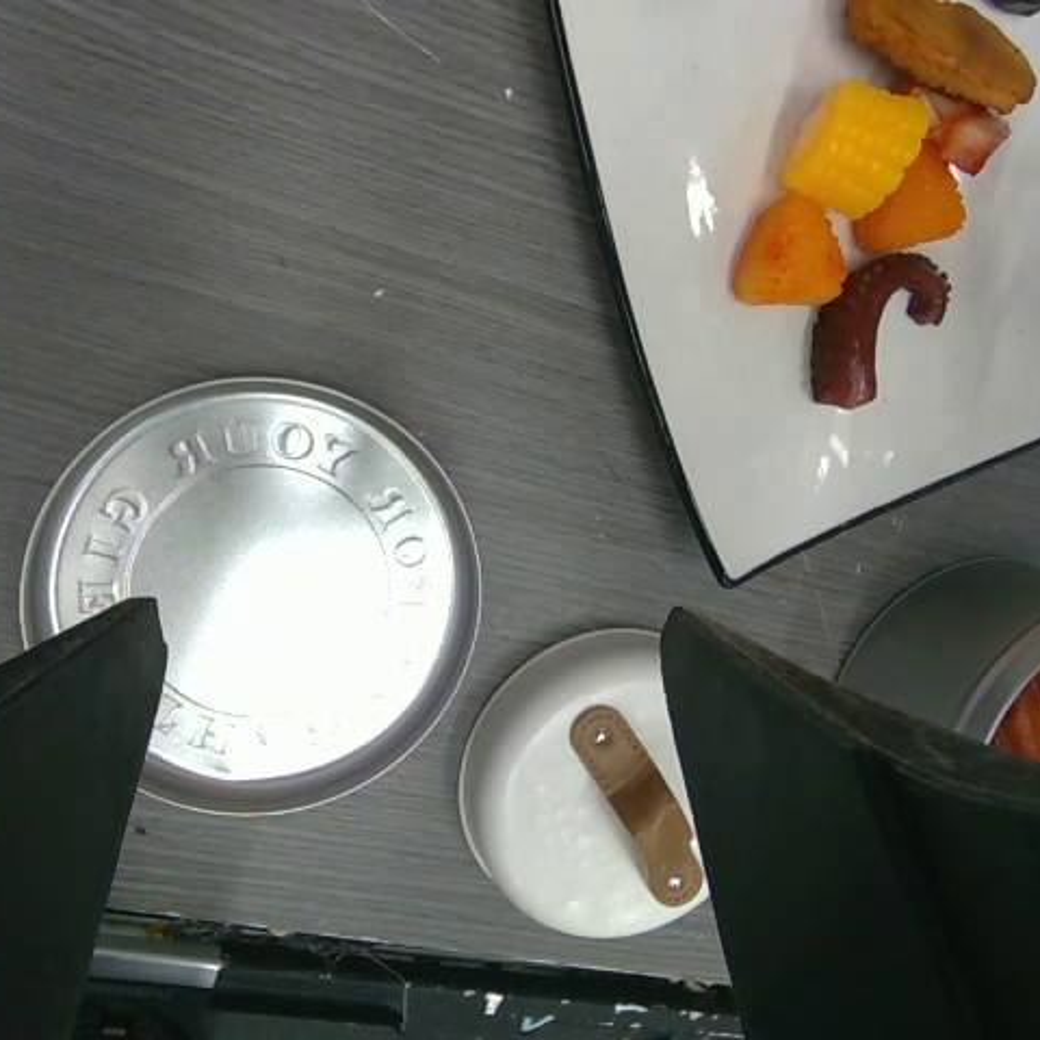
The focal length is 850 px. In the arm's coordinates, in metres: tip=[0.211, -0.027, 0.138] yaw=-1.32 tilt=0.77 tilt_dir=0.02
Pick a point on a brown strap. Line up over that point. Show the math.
Brown strap: pixel (607, 746)
Going straight down, the gripper lands at: (327, 524)
Error right in the picture ≈ 0.088 m
Error up in the picture ≈ -0.070 m
Picture right, in the arm's axes = (cos(yaw), sin(yaw)) = (cos(-1.32), sin(-1.32)) = (0.248, -0.969)
Picture up, in the arm's axes = (-sin(yaw), cos(yaw)) = (0.969, 0.248)
Move = error right · picture right + error up · picture up = 0.088 · (0.248, -0.969) + (-0.070) · (0.969, 0.248) = (-0.046, -0.103) m
Target = tip + move = (0.211, -0.027) + (-0.046, -0.103) = (0.165, -0.130) m
Distance to move = √((-0.046)² + (-0.103)²) = 0.113 m
Already lined up (within 0.02 m)? 0.113 ≥ 0.02, so no
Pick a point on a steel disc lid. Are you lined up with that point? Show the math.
Steel disc lid: pixel (300, 540)
Going straight down, the gripper lands at: (327, 524)
Error right in the picture ≈ -0.009 m
Error up in the picture ≈ -0.005 m
Picture right, in the arm's axes = (cos(yaw), sin(yaw)) = (cos(-1.32), sin(-1.32)) = (0.248, -0.969)
Picture up, in the arm's axes = (-sin(yaw), cos(yaw)) = (0.969, 0.248)
Move = error right · picture right + error up · picture up = -0.009 · (0.248, -0.969) + (-0.005) · (0.969, 0.248) = (-0.007, 0.007) m
Target = tip + move = (0.211, -0.027) + (-0.007, 0.007) = (0.204, -0.020) m
Distance to move = √((-0.007)² + 0.007²) = 0.010 m
Lined up (within 0.02 m)? 0.010 < 0.02, so yes
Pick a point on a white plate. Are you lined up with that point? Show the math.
White plate: pixel (694, 92)
Going straight down, the gripper lands at: (327, 524)
Error right in the picture ≈ 0.111 m
Error up in the picture ≈ 0.136 m
Picture right, in the arm's axes = (cos(yaw), sin(yaw)) = (cos(-1.32), sin(-1.32)) = (0.248, -0.969)
Picture up, in the arm's axes = (-sin(yaw), cos(yaw)) = (0.969, 0.248)
Move = error right · picture right + error up · picture up = 0.111 · (0.248, -0.969) + 0.136 · (0.969, 0.248) = (0.159, -0.074) m
Target = tip + move = (0.211, -0.027) + (0.159, -0.074) = (0.370, -0.101) m
Distance to move = √(0.159² + (-0.074)²) = 0.175 m
Lined up (within 0.02 m)? 0.175 ≥ 0.02, so no
